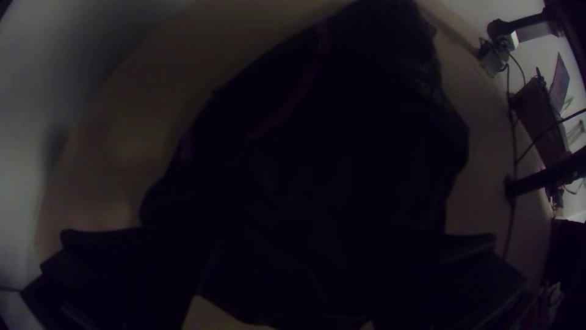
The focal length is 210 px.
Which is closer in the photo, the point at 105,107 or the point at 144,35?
the point at 105,107

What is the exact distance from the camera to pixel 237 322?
171 mm

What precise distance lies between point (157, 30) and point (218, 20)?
0.458 feet

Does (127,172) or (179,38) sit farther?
(179,38)

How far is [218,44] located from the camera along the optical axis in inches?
10.94

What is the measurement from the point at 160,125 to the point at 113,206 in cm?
12.4

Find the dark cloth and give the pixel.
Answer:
[366, 153]

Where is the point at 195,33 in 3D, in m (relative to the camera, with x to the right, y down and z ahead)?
(-0.146, -0.238, 0.292)

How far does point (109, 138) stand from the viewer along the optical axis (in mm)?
237

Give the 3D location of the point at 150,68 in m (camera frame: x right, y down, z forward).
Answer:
(-0.211, -0.167, 0.273)

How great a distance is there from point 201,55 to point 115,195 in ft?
0.773

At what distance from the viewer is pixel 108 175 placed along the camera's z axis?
0.220 metres

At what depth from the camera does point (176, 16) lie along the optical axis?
1.052 ft

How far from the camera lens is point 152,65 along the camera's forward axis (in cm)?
27.5

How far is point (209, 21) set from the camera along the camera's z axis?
0.989ft

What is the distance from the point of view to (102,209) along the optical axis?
0.206 metres

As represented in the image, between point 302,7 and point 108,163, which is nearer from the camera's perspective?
point 108,163

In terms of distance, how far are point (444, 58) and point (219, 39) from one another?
16.60 inches
